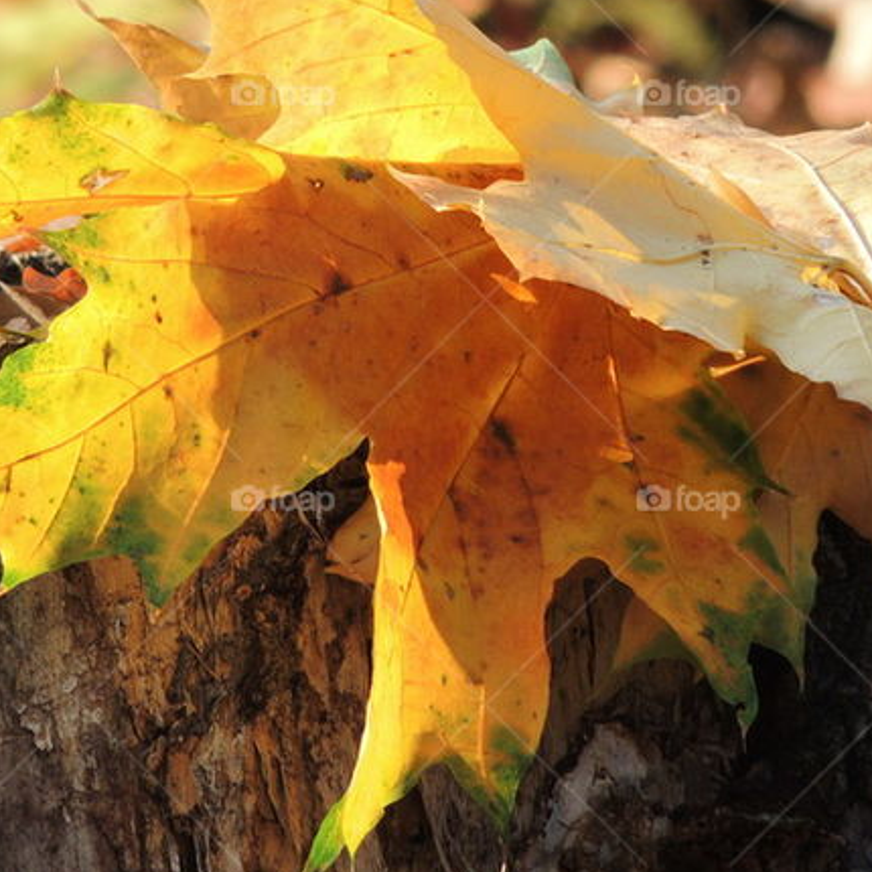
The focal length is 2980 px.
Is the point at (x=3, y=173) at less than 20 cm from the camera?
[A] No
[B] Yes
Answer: A
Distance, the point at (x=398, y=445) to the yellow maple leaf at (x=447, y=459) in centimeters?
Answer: 0.7 cm.
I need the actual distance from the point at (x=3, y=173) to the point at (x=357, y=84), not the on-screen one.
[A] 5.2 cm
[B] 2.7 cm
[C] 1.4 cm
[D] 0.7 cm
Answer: A
